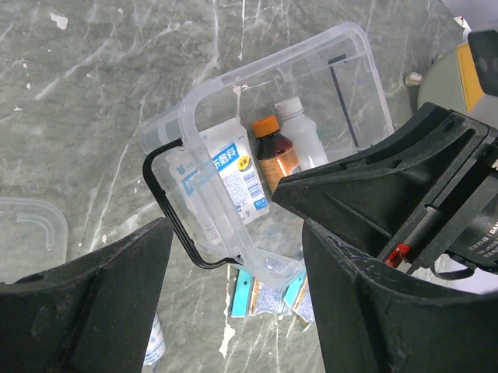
Question: How far past the fingertips, in the pointing direction, is the white bottle @ (298, 127), in centimeters? Round it. Say it as you would aloud.
Answer: twenty centimetres

Question: How far must the end effector move forward until its tips are level with the orange cap, in centimeters? Round it. Say it as you would aloud.
Answer: nineteen centimetres

Question: lateral delta fingertips to the white bottle @ (298, 127)
[centimeters] Round it. Say it as you would aloud.
Answer: right five centimetres

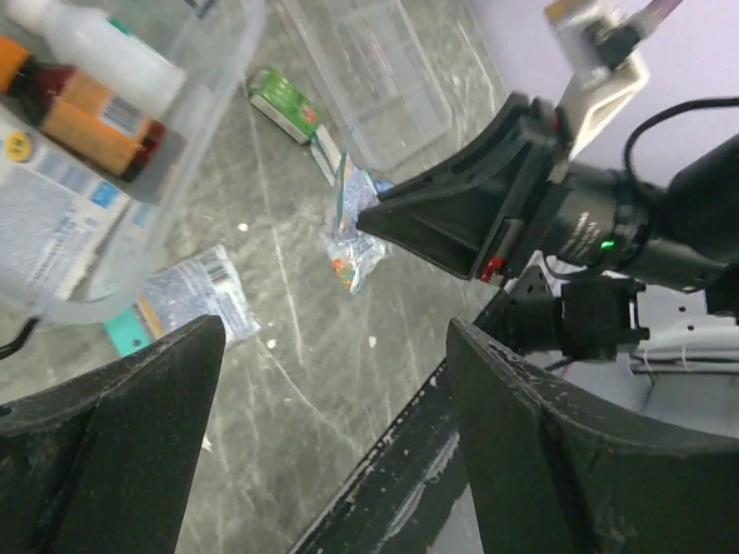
Question: How far past the fingertips, in the pointing direction, is the white bottle @ (80, 34), in centimeters? Round it. Say it as you would aloud.
Answer: twenty-one centimetres

Question: How far must the end effector move forward until its tips are level with the orange cap, in centimeters? Round it. Say it as you would aloud.
Answer: eighteen centimetres

Question: lateral delta fingertips to the white bottle @ (80, 34)
[centimeters] Round it. Say it as you would aloud.
Answer: left seventeen centimetres

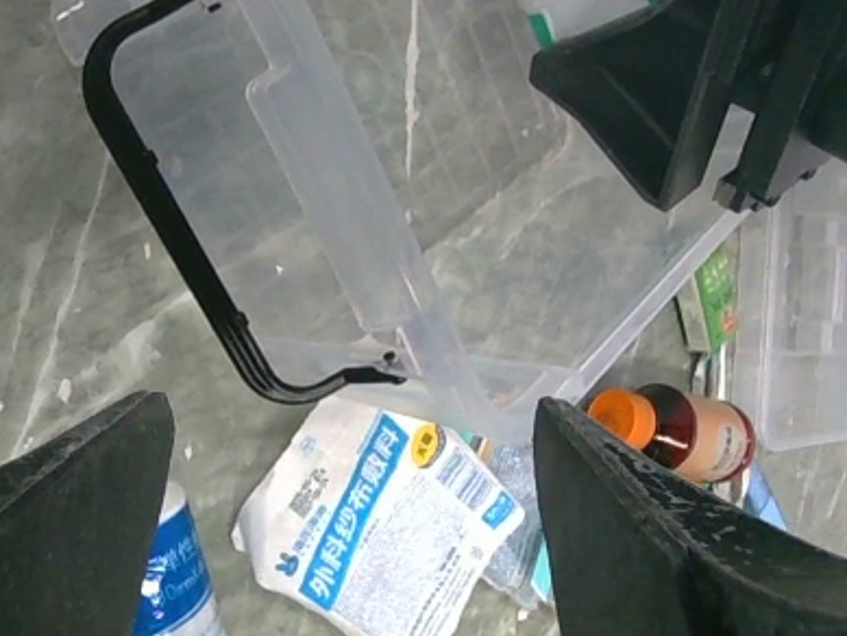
Question: How far past the fingertips, in the pointing direction, is the orange cap, in centimeters? Round it. Say it as you would aloud.
Answer: fourteen centimetres

Question: How far must the end effector move forward until its tips are level with the white packet @ (377, 521), in centimeters? Round it. Say it as you would aloud.
Answer: six centimetres

Question: lateral delta fingertips to the orange cap
[centimeters] Round it. Say it as you would aloud.
Answer: right eleven centimetres

